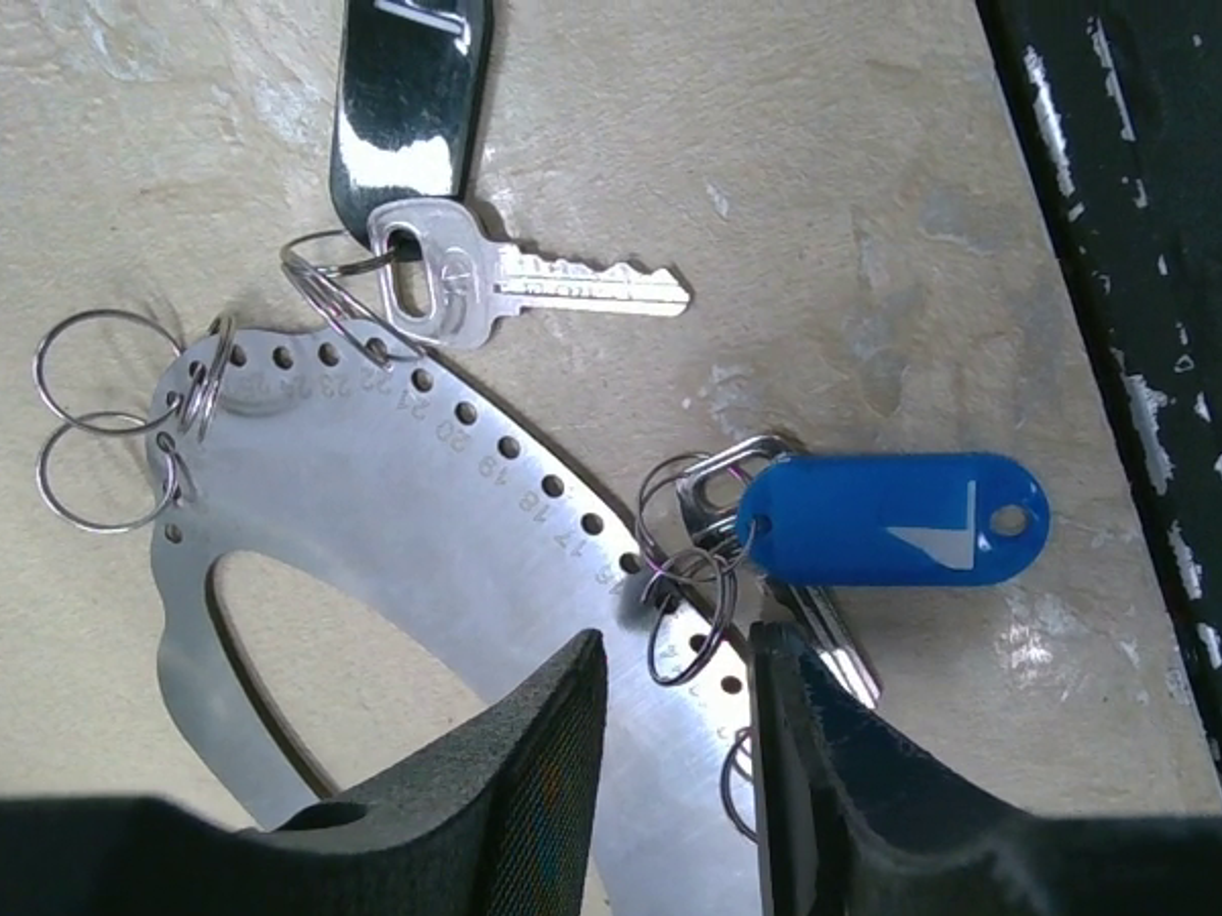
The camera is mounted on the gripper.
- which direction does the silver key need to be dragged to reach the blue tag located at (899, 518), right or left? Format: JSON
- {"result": "right"}
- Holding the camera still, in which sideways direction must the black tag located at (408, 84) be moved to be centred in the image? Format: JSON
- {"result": "right"}
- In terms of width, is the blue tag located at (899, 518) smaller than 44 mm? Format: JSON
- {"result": true}
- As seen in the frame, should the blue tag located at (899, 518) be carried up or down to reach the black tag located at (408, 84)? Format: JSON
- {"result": "up"}
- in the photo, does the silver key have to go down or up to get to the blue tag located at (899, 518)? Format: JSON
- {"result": "down"}
